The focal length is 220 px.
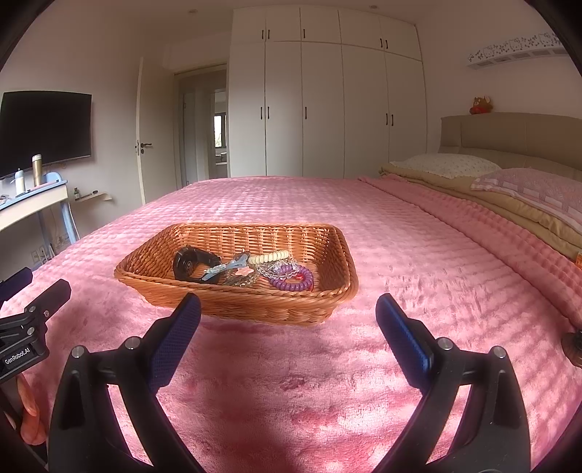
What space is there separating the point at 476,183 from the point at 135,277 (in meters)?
1.011

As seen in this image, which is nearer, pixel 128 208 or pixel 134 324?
pixel 134 324

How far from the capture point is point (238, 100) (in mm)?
1847

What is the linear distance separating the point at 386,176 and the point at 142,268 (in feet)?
4.994

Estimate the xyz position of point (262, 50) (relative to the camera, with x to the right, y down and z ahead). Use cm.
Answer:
(-27.6, -184.5, 164.8)

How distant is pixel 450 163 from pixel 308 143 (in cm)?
141.7

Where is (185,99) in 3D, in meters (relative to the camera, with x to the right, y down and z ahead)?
(-1.880, -2.465, 3.181)

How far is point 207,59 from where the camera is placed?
6.549 feet

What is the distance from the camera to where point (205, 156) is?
366.5 cm

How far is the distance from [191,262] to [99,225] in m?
1.890

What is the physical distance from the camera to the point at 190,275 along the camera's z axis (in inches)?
11.57

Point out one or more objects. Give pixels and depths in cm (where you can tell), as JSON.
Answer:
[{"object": "pink bedspread", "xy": [400, 255], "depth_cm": 38.7}, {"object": "black watch", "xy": [189, 264], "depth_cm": 28.9}, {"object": "wicker basket", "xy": [327, 291]}, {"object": "cream bead bracelet", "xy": [271, 257]}, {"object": "headboard", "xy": [509, 135]}, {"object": "purple coil bracelet", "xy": [293, 278]}]

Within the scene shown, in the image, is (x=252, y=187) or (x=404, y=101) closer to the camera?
(x=252, y=187)

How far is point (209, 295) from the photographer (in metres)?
0.192

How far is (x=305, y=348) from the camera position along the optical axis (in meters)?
0.201

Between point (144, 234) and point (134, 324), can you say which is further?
point (144, 234)

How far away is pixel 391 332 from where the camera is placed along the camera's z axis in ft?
0.294

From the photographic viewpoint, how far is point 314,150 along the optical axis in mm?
2049
